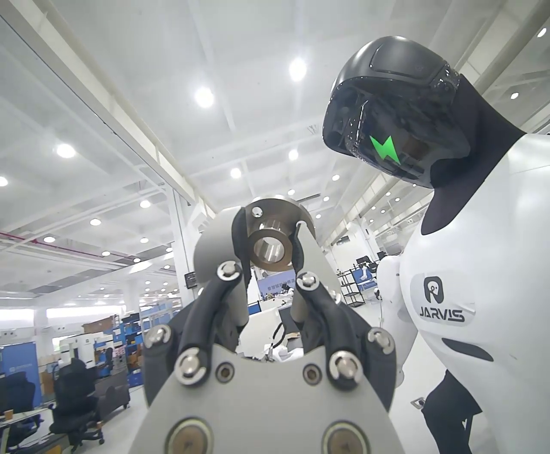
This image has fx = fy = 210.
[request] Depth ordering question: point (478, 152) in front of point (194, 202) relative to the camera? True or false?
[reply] true
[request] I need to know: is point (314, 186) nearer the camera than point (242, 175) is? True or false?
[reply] false
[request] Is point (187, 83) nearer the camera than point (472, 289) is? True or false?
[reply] false
